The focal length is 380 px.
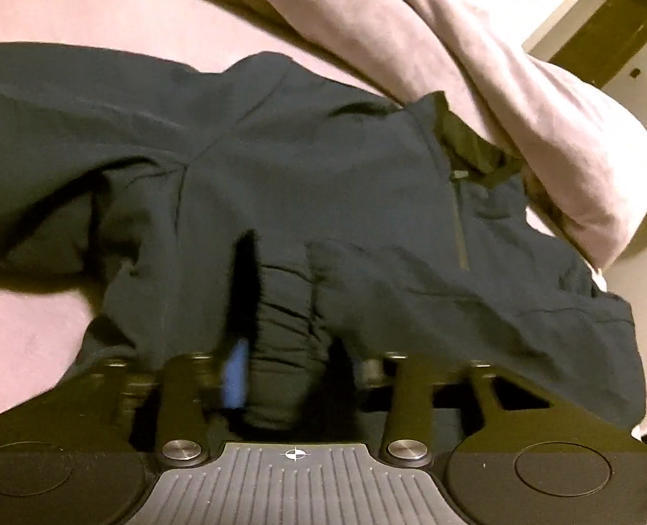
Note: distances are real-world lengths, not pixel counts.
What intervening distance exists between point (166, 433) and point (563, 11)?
2.247m

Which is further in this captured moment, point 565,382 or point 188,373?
point 565,382

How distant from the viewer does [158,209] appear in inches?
5.28

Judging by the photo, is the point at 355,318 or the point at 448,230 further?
the point at 448,230

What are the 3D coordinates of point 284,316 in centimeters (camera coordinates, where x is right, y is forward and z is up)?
(-1.4, 13.5, -1.9)

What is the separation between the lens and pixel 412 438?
67 mm

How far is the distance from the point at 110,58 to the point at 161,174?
0.132m

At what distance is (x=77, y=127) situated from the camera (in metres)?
0.140

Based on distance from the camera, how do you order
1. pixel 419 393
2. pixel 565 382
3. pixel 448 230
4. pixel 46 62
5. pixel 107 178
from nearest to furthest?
1. pixel 419 393
2. pixel 107 178
3. pixel 46 62
4. pixel 565 382
5. pixel 448 230

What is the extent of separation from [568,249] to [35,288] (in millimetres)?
536

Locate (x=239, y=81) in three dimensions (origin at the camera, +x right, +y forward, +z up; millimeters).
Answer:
(-54, 225, 118)

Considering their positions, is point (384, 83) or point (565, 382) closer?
point (565, 382)

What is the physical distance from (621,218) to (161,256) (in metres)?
0.665

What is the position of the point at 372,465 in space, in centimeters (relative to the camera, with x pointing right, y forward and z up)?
(0.9, 6.0, -3.6)

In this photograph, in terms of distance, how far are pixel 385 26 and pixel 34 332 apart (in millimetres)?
449

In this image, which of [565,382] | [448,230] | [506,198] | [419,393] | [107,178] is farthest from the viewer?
[506,198]

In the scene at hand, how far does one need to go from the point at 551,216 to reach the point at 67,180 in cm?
64.9

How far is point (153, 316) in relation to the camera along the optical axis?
0.380ft

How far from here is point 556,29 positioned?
2615 millimetres

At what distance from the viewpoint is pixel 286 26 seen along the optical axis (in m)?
0.411

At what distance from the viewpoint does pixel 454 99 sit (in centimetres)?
44.1

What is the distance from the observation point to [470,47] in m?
0.413

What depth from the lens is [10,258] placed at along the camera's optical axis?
0.122 metres
